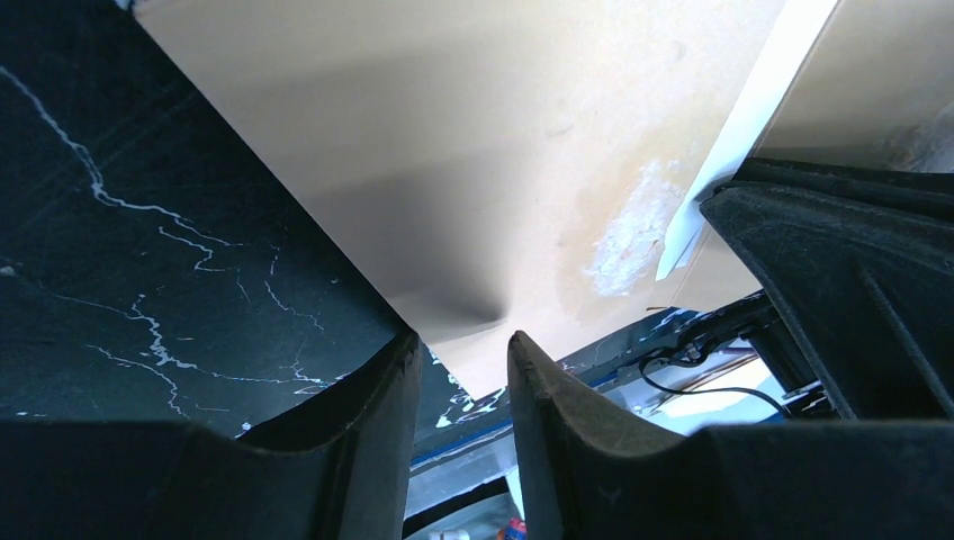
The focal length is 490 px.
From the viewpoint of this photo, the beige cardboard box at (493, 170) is 3.6 in away.
